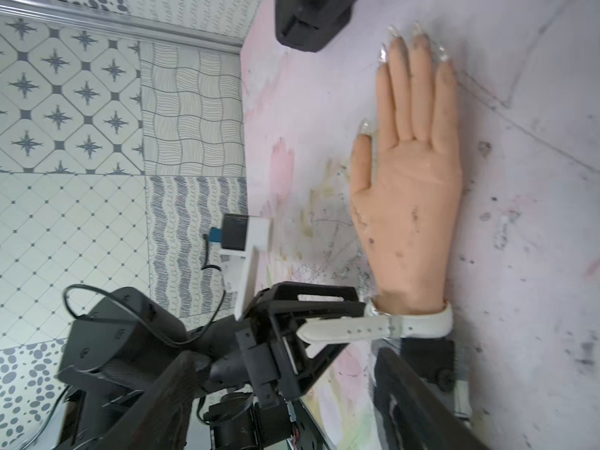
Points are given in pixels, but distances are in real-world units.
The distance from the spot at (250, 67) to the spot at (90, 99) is 379 mm.
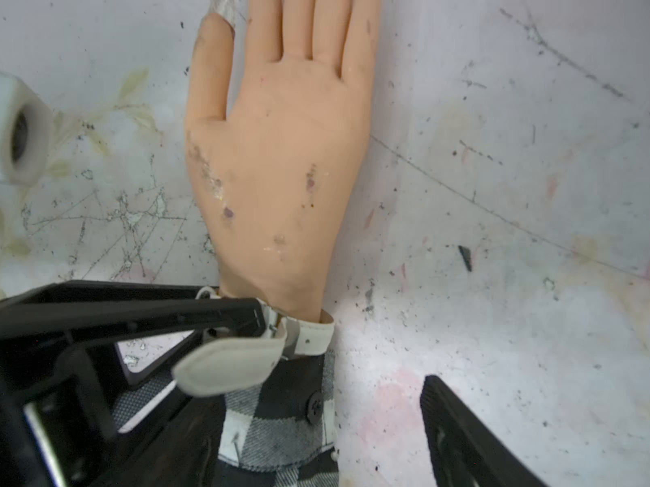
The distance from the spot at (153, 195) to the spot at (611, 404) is 265 mm.
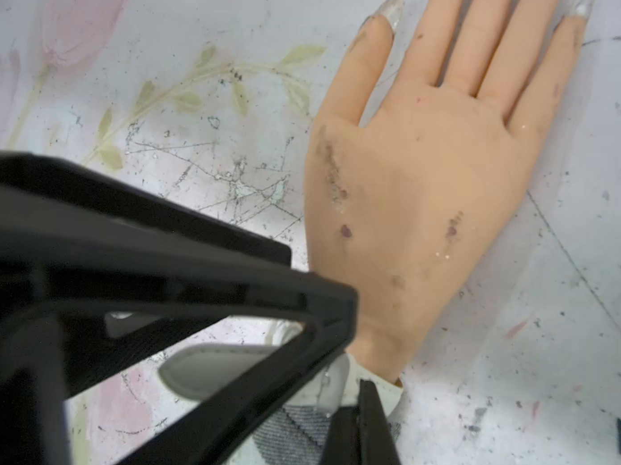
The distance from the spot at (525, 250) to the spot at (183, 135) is 215 mm.
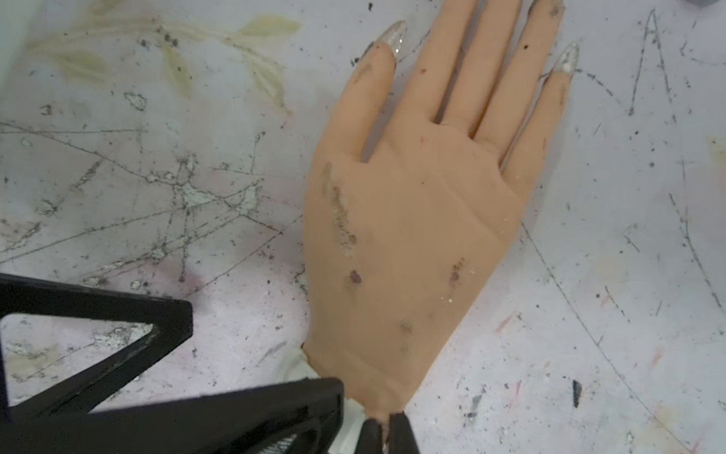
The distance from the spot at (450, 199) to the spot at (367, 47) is 83 mm.
